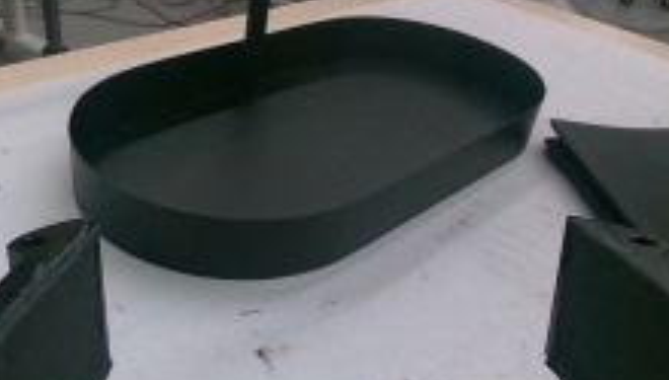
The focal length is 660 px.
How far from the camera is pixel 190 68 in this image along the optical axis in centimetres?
37.6

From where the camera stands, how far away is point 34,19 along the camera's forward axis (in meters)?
1.984

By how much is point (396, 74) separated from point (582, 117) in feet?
0.411

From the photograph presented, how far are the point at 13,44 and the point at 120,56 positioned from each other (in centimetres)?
163.8

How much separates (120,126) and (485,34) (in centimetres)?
34.5

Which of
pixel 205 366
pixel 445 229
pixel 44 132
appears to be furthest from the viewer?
pixel 44 132

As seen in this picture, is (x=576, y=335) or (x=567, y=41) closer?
(x=576, y=335)

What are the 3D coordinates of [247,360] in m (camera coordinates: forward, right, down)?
(0.229, -0.031, 0.061)

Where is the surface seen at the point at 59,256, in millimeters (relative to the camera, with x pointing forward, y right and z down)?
(88, -38, 9)

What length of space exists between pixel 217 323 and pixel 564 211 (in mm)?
196

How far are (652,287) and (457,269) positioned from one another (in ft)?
0.690

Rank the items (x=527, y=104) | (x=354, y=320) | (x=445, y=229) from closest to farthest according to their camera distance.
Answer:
1. (x=354, y=320)
2. (x=445, y=229)
3. (x=527, y=104)

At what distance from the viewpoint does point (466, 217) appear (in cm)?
33.1

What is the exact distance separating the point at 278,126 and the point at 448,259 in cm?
13.7

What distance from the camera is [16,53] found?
191.8 cm

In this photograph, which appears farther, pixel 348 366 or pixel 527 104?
pixel 527 104

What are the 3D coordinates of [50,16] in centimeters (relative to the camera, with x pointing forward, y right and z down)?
(117.3, -51.2, -31.1)

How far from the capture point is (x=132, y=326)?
0.233 metres

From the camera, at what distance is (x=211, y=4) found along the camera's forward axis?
101.31 inches

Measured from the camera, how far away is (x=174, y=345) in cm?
23.0

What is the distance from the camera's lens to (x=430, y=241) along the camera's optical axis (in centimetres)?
30.8

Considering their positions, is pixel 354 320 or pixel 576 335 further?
pixel 354 320

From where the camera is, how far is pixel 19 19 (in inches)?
73.57
